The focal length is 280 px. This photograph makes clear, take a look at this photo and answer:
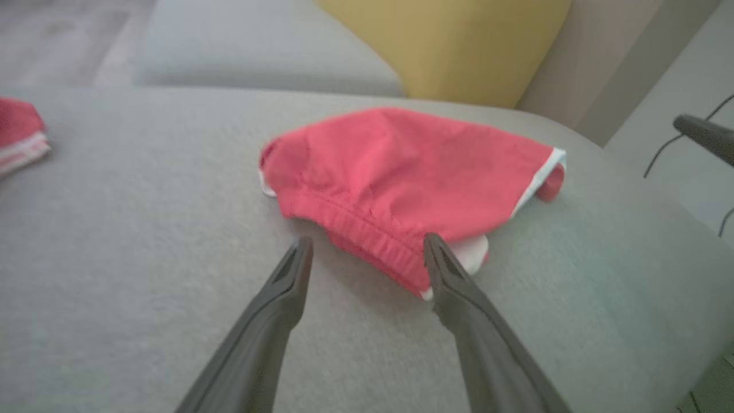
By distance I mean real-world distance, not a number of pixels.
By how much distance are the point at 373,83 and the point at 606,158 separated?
0.48 meters

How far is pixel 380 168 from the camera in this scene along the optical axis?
0.528 ft

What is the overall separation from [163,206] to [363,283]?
0.15 metres

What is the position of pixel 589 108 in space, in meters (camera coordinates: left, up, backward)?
(-0.534, 0.267, -0.655)

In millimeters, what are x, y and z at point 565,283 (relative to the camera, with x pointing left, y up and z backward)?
(-169, -55, -236)

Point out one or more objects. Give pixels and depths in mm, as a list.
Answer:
- garment (402,177): 177 mm

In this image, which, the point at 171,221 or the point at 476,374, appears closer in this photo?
the point at 476,374

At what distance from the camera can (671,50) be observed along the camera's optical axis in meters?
0.63

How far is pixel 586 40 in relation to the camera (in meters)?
0.63

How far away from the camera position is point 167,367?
13.0cm

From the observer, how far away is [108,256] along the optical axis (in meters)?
0.16

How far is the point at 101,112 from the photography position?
0.25 m

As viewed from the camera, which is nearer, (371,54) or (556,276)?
(556,276)

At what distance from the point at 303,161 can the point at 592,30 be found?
2.708 ft

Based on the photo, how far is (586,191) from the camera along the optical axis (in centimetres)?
35.9

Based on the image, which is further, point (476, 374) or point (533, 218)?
point (533, 218)

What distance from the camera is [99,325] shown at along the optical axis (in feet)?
0.43

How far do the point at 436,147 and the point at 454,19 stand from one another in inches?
21.39
